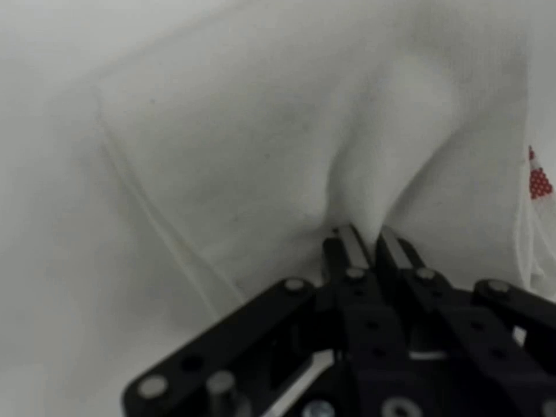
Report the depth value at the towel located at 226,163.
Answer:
approximately 16.3 centimeters
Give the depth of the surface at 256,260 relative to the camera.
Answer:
approximately 17.1 centimeters
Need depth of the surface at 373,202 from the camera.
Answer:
approximately 15.6 centimeters
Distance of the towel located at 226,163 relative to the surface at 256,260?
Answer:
approximately 4.1 centimeters
